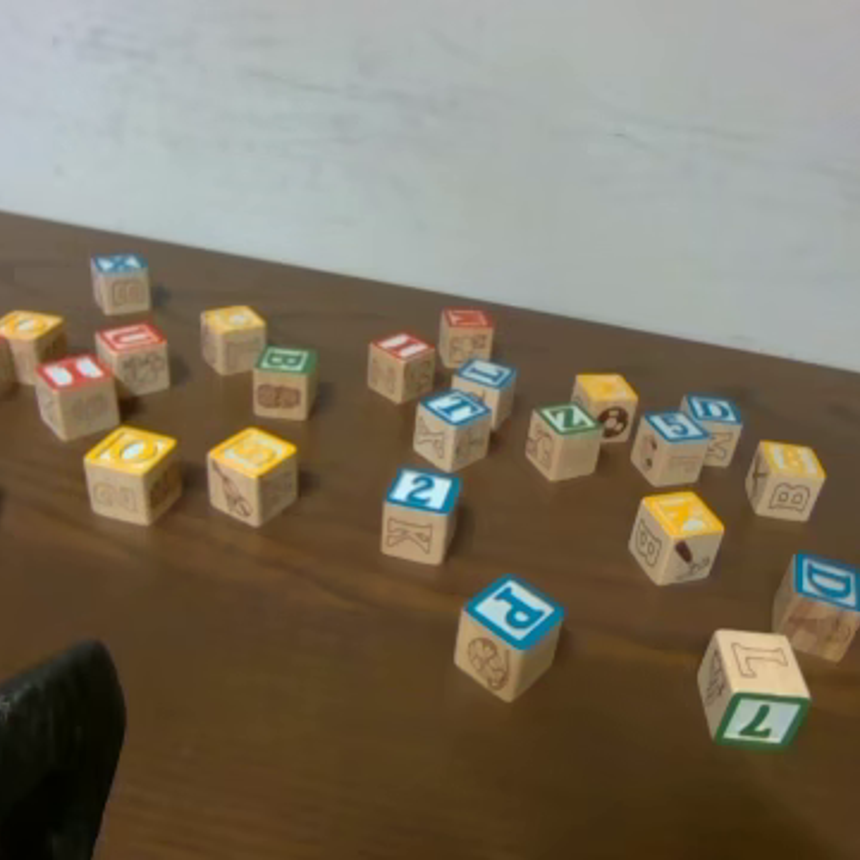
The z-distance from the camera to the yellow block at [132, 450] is 35 centimetres.
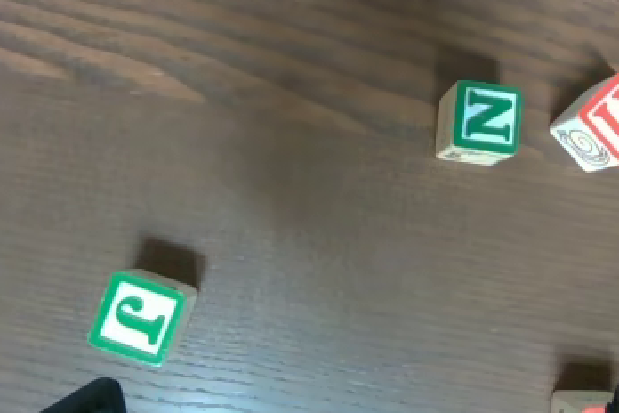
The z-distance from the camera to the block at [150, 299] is 22 centimetres.
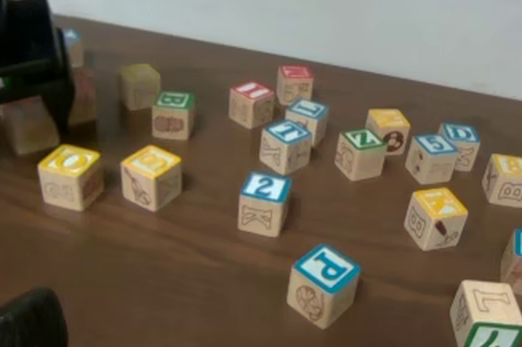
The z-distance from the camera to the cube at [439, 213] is 36 centimetres.
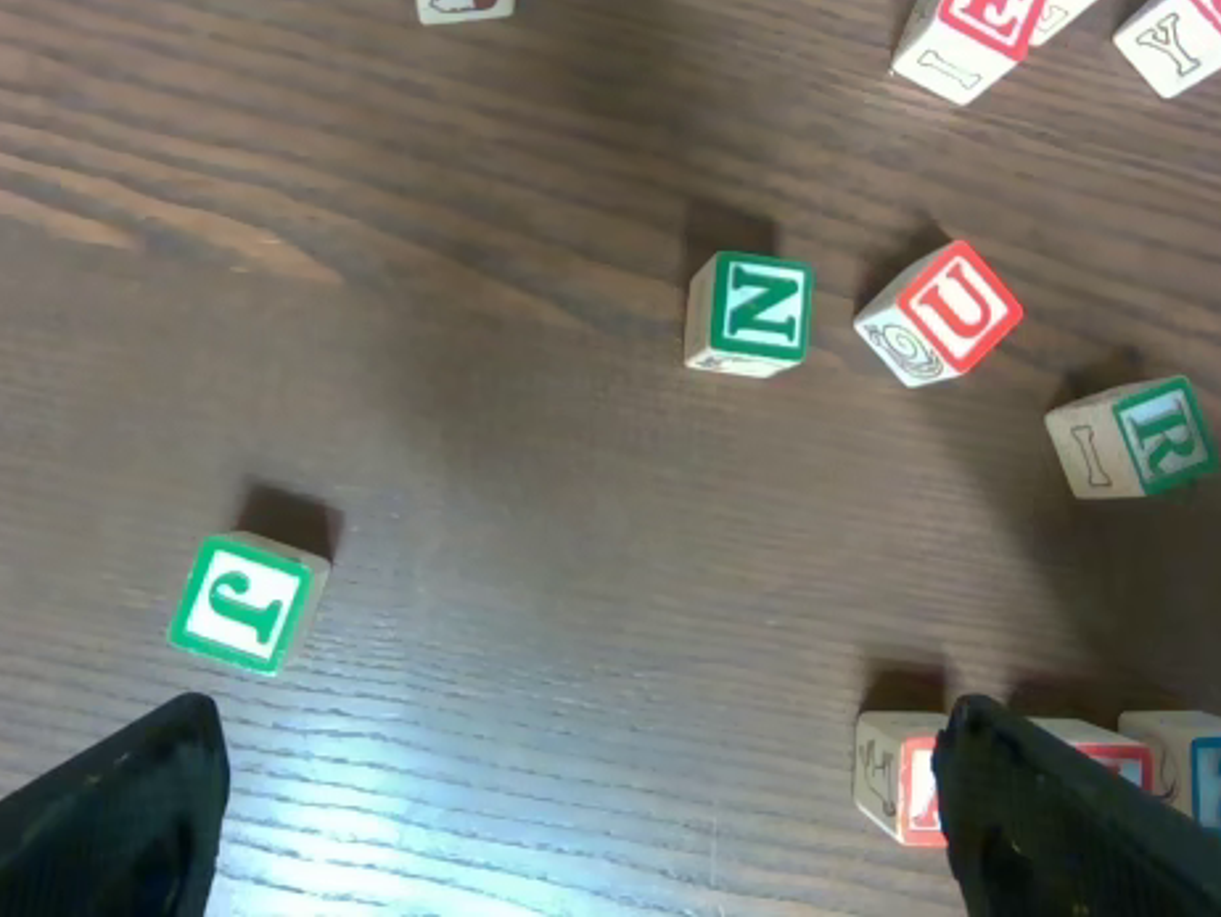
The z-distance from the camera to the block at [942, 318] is 25 centimetres.
